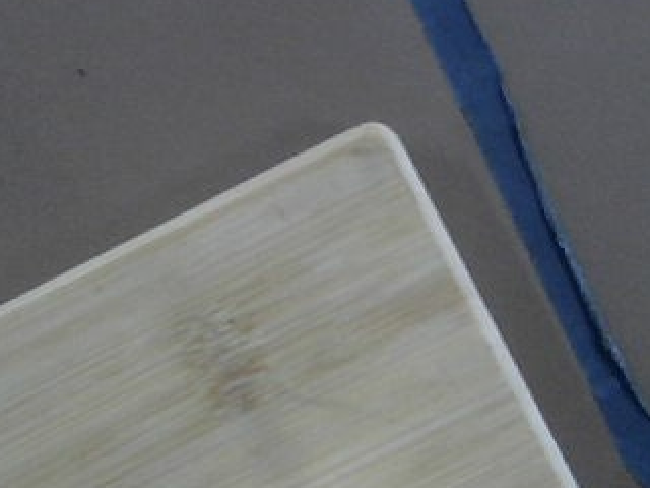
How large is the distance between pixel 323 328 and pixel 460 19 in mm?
64

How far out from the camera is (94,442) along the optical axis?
158 millimetres

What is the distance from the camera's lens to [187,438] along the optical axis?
0.519ft

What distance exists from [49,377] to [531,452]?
0.082 meters

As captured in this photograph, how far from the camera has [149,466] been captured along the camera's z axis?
6.22 inches

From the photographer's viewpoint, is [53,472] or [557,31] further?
[557,31]

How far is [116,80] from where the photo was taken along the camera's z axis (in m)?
0.175

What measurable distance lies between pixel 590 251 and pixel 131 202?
0.085m

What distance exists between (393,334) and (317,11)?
0.205 feet

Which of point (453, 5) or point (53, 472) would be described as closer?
point (53, 472)

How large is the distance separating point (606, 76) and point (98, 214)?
0.098m

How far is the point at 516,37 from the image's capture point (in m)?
0.178

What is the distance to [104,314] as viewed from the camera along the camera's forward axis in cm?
15.9

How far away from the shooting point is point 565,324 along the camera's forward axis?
0.175 meters

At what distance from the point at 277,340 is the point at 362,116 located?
0.151 ft

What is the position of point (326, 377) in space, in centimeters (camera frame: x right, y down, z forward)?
(0.0, 2.2, 15.9)

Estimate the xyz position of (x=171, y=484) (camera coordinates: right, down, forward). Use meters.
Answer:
(-0.026, 0.040, 0.158)

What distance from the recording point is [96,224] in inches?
6.83

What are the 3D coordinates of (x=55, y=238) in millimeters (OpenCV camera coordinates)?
(-50, -1, 173)

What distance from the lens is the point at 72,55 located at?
17.5cm
